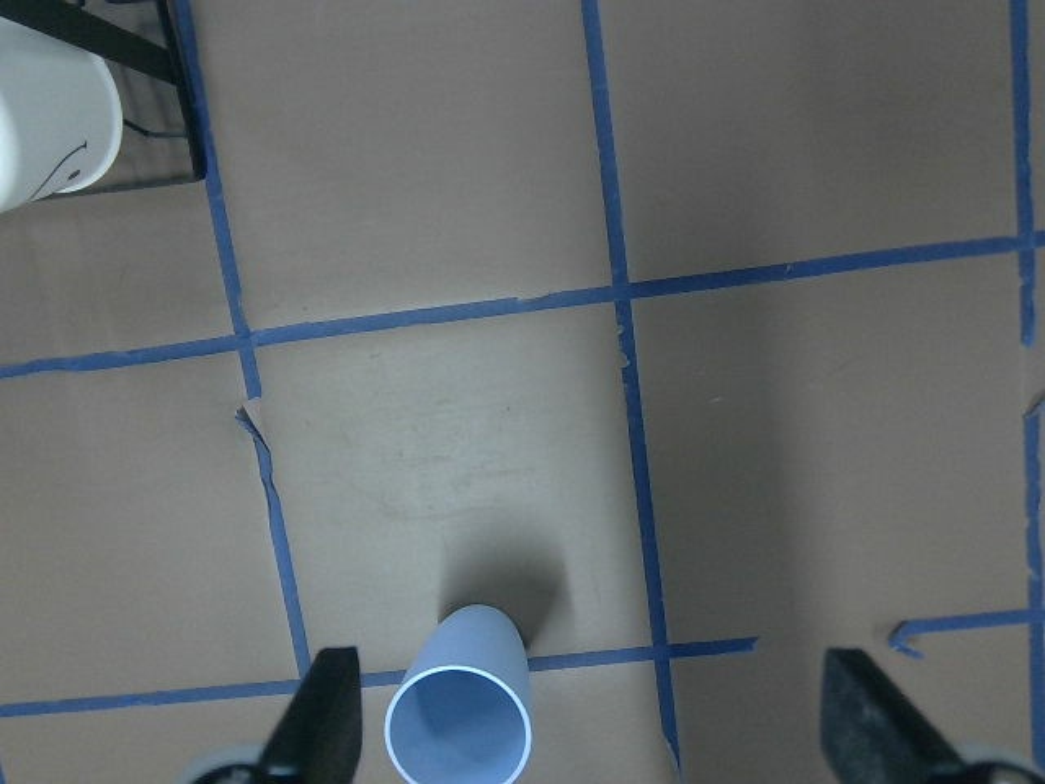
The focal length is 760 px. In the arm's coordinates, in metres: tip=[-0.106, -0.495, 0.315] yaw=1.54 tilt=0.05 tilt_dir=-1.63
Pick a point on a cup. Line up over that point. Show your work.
Cup: pixel (459, 727)
Spot straight below the gripper: (574, 428)
Error right in the picture ≈ -0.072 m
Error up in the picture ≈ -0.174 m
Picture right, in the arm's axes = (cos(yaw), sin(yaw)) = (cos(1.54), sin(1.54)) = (0.031, 1.000)
Picture up, in the arm's axes = (-sin(yaw), cos(yaw)) = (-1.000, 0.031)
Move = error right * picture right + error up * picture up = -0.072 * (0.031, 1.000) + (-0.174) * (-1.000, 0.031) = (0.172, -0.077) m
Target = tip + move = (-0.106, -0.495) + (0.172, -0.077) = (0.066, -0.572) m
Length of the move = sqrt(0.172^2 + (-0.077)^2) = 0.188 m
Lined up before moving (within 0.02 m)? 0.188 >= 0.02, so no
